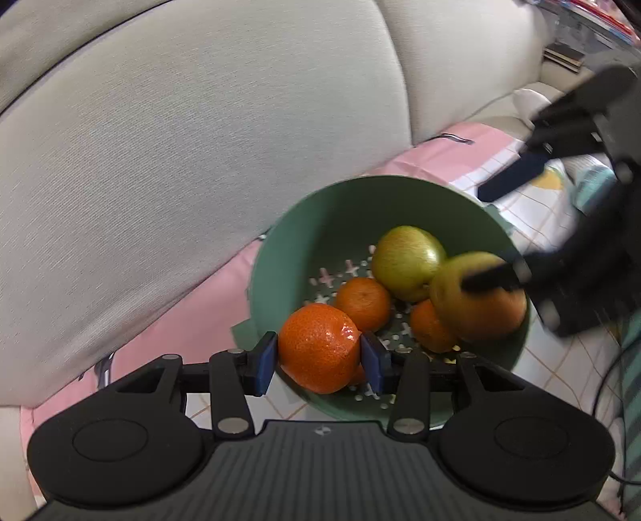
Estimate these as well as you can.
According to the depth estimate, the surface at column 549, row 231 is 10.7 inches from the camera.
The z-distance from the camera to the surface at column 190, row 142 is 10.2 inches.
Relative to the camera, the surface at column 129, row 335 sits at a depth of 11.0 inches.
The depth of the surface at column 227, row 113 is 10.5 inches.
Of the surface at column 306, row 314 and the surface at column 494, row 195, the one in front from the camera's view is the surface at column 306, row 314.
